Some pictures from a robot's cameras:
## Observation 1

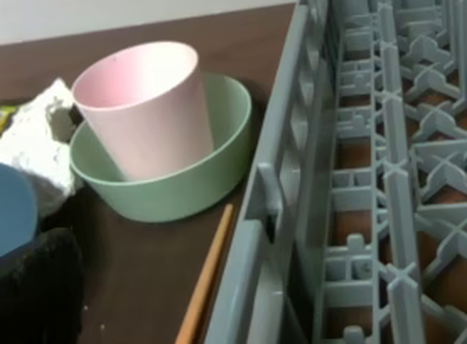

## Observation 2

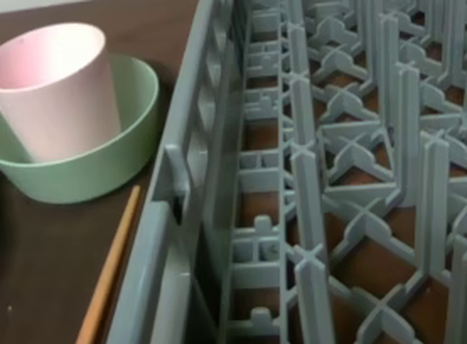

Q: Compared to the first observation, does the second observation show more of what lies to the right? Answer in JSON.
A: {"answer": "yes"}
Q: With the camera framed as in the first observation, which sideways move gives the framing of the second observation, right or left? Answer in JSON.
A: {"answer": "right"}
